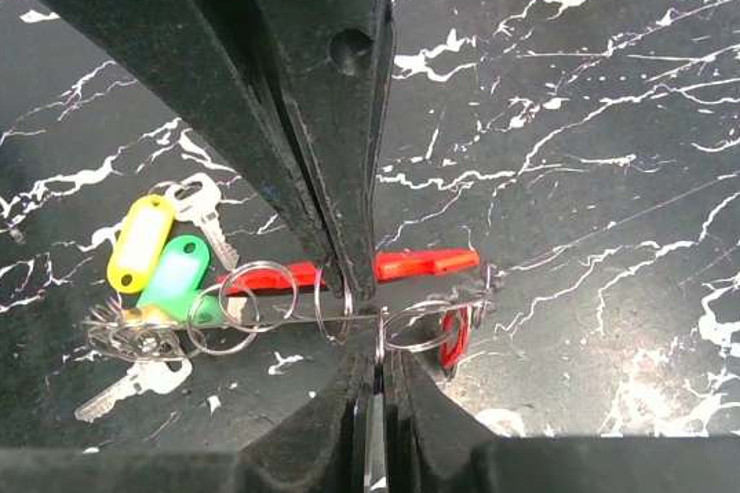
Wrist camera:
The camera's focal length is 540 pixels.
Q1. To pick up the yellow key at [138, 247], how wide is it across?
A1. 20 mm

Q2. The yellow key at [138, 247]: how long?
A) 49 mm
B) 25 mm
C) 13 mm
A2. A

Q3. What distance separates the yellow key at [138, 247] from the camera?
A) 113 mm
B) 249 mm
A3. B

